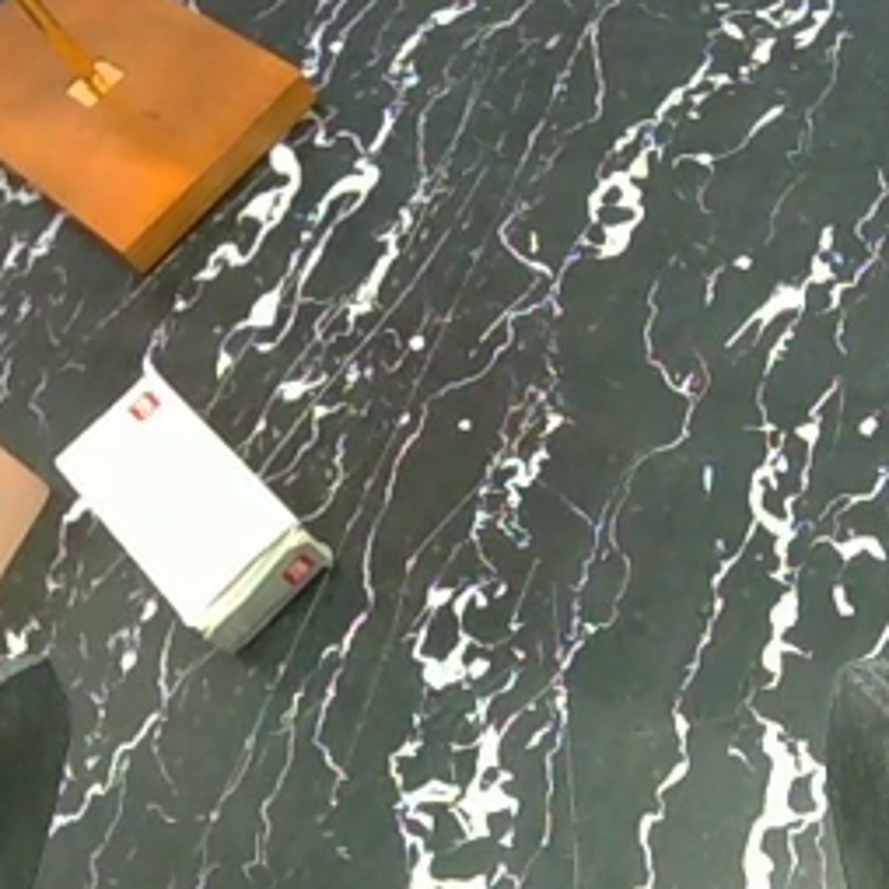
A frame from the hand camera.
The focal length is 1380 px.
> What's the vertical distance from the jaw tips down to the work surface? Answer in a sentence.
I'd estimate 30.3 cm.
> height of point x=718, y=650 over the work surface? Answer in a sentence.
It's 0.0 cm up.
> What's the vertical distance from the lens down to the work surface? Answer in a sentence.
The camera is at 43.4 cm.
